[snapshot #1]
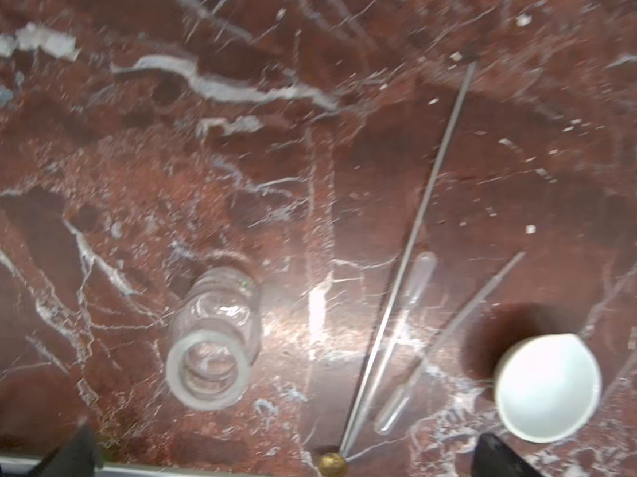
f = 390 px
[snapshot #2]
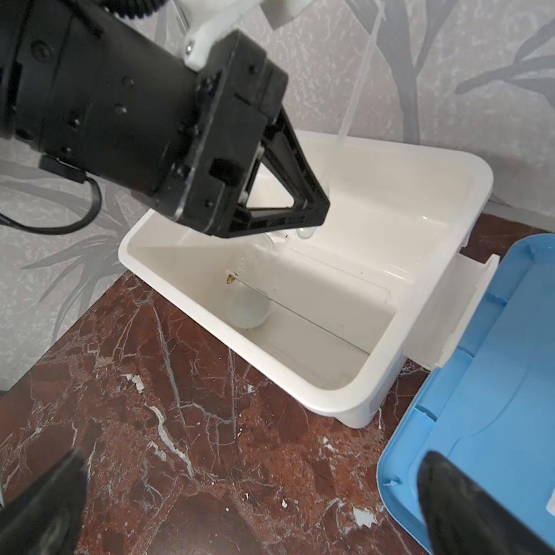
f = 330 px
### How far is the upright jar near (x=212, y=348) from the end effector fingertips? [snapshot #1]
8 centimeters.

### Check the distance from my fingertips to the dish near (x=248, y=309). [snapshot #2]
37 centimeters.

